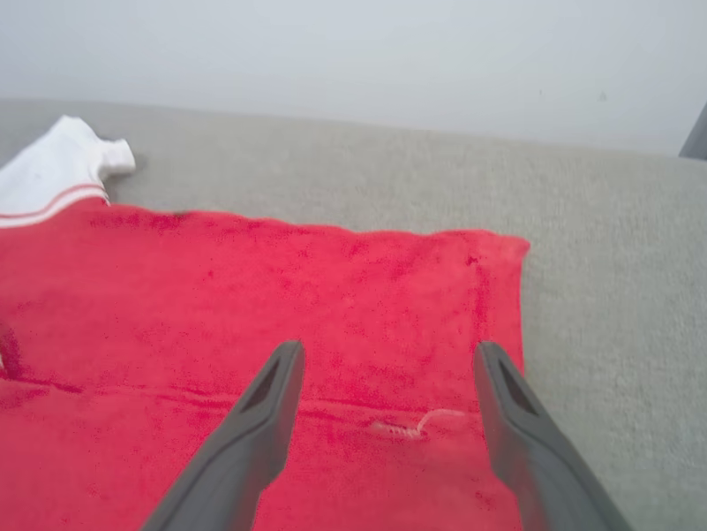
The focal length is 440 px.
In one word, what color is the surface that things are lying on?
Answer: Grey
How far back from the lens is the point at column 259, row 270? Measure in m.
Answer: 0.263 m.
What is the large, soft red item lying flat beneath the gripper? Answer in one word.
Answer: Cloth
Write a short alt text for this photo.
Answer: Two dark gripper fingers reach over a red cloth spread on a grey surface.
Camera distance of the spot at column 704, row 69? Measure in m.
Answer: 0.402 m.
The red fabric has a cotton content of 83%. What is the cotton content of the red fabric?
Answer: 83%
